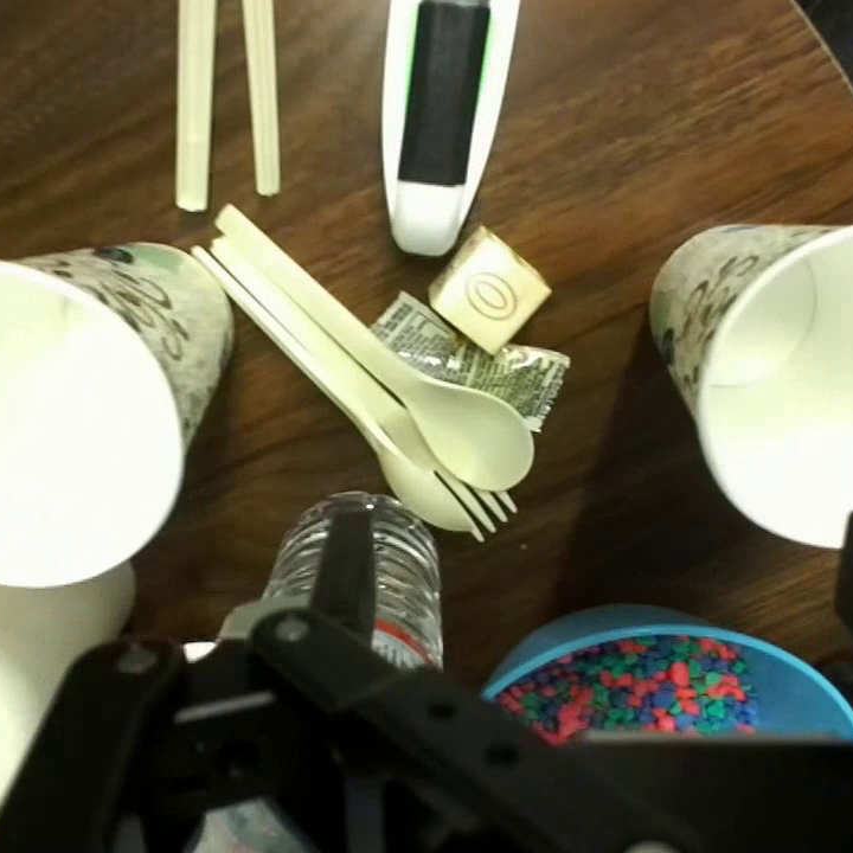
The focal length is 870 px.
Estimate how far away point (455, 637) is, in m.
0.40
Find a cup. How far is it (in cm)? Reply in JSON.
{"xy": [24, 371], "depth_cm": 23.1}
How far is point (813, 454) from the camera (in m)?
0.27
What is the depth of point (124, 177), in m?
0.32
